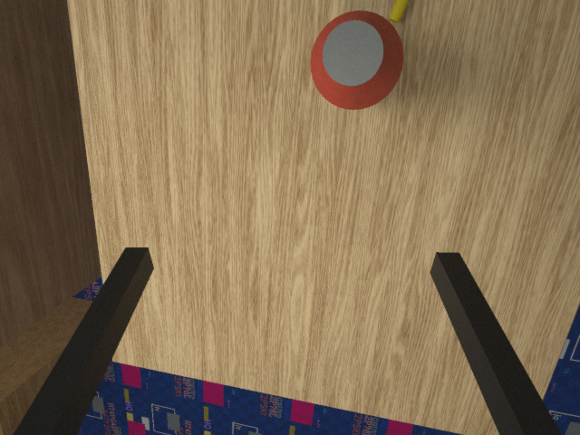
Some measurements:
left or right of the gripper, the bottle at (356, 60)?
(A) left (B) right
(B) right

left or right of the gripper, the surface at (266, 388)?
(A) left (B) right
(A) left

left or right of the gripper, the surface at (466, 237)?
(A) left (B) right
(B) right

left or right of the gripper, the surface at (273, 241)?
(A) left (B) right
(A) left

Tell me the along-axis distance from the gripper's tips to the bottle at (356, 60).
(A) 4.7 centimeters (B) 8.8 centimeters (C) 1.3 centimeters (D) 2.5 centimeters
(B) 8.8 centimeters

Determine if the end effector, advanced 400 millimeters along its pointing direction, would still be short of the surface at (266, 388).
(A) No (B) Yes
(A) No

